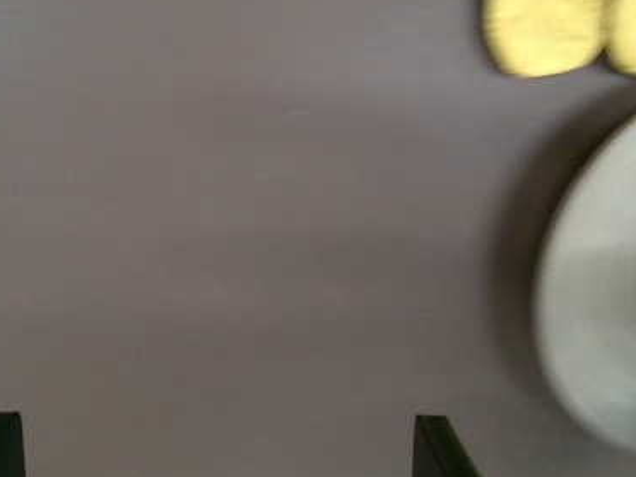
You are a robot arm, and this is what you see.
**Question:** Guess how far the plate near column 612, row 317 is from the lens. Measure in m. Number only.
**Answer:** 0.568

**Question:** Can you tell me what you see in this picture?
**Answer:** I see a mostly bare brownish-grey surface with part of a round, pale grey object at the right edge, two yellow rounded shapes in the top right corner, and dark gripper tips at the bottom.

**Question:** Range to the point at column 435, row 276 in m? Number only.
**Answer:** 0.512

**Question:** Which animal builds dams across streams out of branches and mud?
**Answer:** Beavers build dams out of branches and mud.

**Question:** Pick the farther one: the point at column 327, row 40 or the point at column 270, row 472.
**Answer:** point at column 270, row 472

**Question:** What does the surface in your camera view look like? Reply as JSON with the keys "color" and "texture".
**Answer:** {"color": "brownish grey", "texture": "smooth and plain"}

